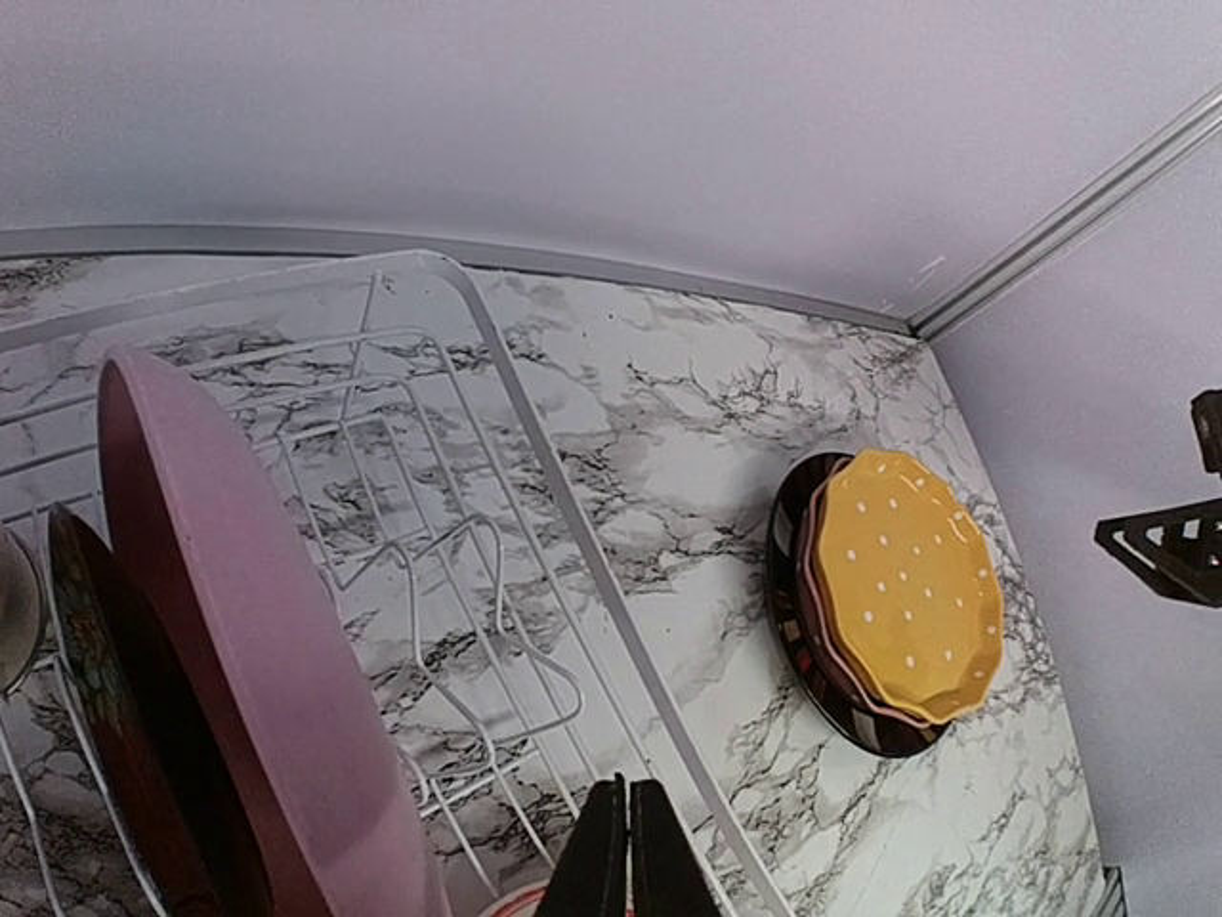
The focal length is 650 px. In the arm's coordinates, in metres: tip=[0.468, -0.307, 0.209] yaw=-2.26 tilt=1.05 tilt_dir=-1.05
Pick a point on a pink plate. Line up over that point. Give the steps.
Pink plate: pixel (251, 633)
Where the gripper would land: (629, 807)
Offset right in the image ≈ -0.059 m
Offset up in the image ≈ 0.019 m
Image right, in the arm's axes = (cos(yaw), sin(yaw)) = (cos(-2.26), sin(-2.26)) = (-0.636, -0.772)
Image up, in the arm's axes = (-sin(yaw), cos(yaw)) = (0.772, -0.636)
Move = offset right × image right + offset up × image up = -0.059 × (-0.636, -0.772) + 0.019 × (0.772, -0.636) = (0.052, 0.033) m
Goal = tip + move = (0.468, -0.307) + (0.052, 0.033) = (0.520, -0.274) m
Distance to move = √(0.052² + 0.033²) = 0.062 m
Already lined up (within 0.02 m)? 0.062 ≥ 0.02, so no
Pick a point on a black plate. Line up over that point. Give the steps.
Black plate: pixel (800, 619)
Where the gripper would land: (629, 807)
Offset right in the image ≈ 0.219 m
Offset up in the image ≈ 0.109 m
Image right, in the arm's axes = (cos(yaw), sin(yaw)) = (cos(-2.26), sin(-2.26)) = (-0.636, -0.772)
Image up, in the arm's axes = (-sin(yaw), cos(yaw)) = (0.772, -0.636)
Move = offset right × image right + offset up × image up = 0.219 × (-0.636, -0.772) + 0.109 × (0.772, -0.636) = (-0.055, -0.238) m
Goal = tip + move = (0.468, -0.307) + (-0.055, -0.238) = (0.413, -0.545) m
Distance to move = √((-0.055)² + (-0.238)²) = 0.244 m
Already lined up (within 0.02 m)? 0.244 ≥ 0.02, so no
